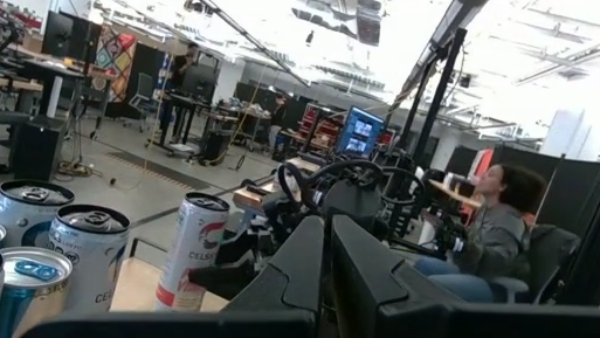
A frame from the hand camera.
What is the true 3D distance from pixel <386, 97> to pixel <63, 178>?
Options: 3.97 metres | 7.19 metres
3.97 metres
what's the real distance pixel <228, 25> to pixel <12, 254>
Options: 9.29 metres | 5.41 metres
5.41 metres
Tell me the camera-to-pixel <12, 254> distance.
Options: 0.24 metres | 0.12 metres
0.24 metres
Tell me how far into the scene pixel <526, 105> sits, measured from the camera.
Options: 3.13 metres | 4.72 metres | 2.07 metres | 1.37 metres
4.72 metres
